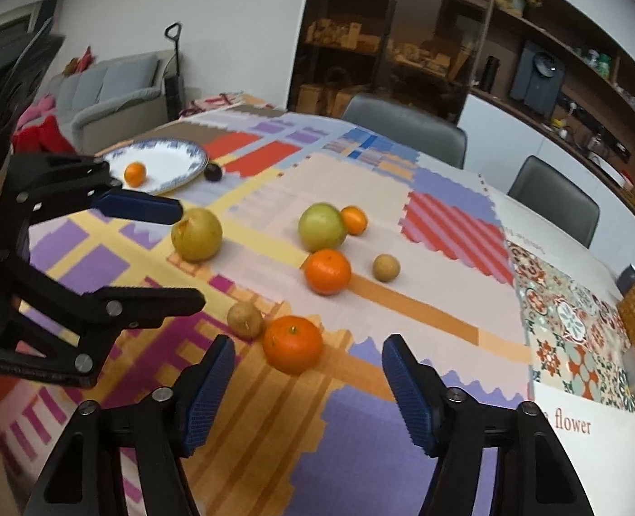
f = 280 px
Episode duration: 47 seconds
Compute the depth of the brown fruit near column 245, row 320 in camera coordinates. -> ~18.8 cm
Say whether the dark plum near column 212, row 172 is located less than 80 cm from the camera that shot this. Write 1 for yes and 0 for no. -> 1
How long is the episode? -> 47 seconds
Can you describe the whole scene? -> A table covered with a multicoloured patterned cloth holds oranges, a green apple, a yellowish pear and some small brown round items, along with a patterned plate. Black gripper fingers reach in from the left and the bottom. Behind the table are dark chairs, a grey sofa, and white cabinets with a dark counter and shelves.
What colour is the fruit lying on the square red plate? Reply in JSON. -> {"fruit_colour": "orange", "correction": "The plate is not square and red; it is rounded and white with a blue patterned rim."}
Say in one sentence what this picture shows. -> Black robot grippers reach over a table with a colourful patterned cloth, where several fruits and a plate are laid out.
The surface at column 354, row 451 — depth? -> ~15.0 cm
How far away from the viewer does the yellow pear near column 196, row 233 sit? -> ~22.1 cm
